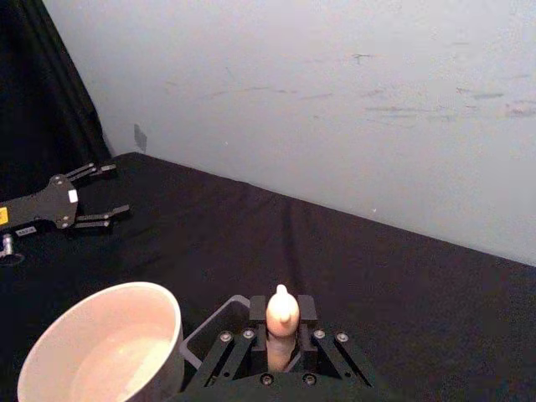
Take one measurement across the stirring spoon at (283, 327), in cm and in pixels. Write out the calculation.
Real size ≈ 1.3 cm
Edges: (266, 327), (296, 327)
Size in the image = 296 - 266 = 30 px
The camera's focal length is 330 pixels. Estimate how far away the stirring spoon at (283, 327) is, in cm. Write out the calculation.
Distance = focal length · real size / size in the image = 330 · 1.3 / 30 = 14.3 cm
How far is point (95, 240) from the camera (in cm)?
54.4
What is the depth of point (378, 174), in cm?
43.2
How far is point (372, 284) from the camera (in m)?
0.370
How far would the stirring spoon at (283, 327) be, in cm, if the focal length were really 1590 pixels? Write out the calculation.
Distance = focal length · real size / size in the image = 1590 · 1.3 / 30 = 68.9 cm
